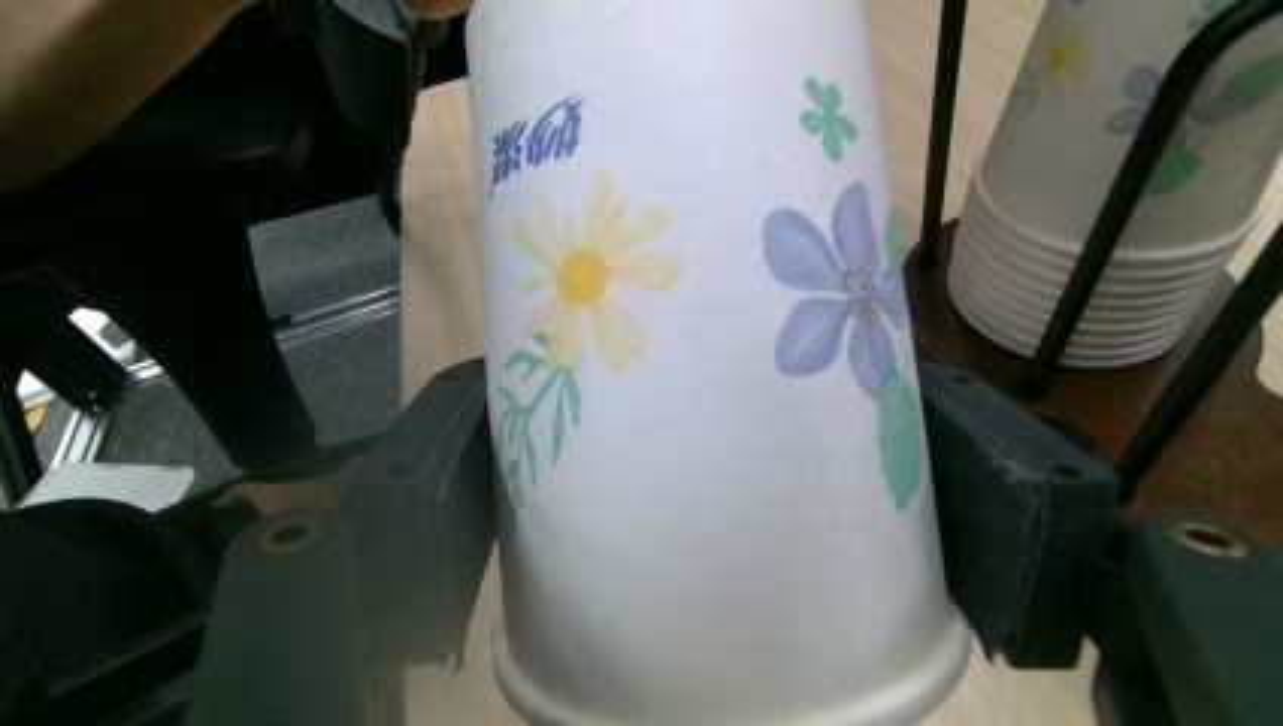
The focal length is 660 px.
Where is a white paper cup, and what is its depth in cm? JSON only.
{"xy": [727, 597], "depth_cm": 5.5}
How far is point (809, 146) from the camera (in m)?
0.06
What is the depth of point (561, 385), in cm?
6.1
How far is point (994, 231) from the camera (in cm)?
19.5
